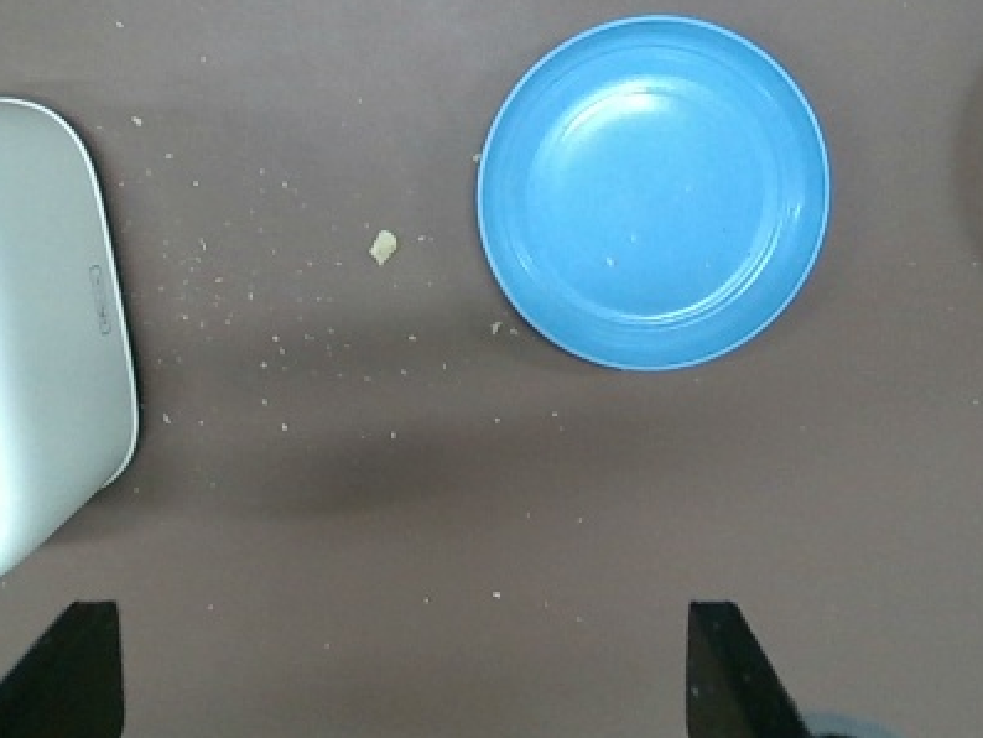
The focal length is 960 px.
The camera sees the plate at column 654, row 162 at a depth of 547 mm.
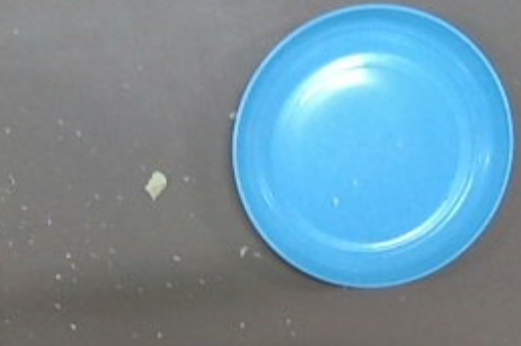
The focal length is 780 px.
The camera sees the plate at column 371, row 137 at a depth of 557 mm.
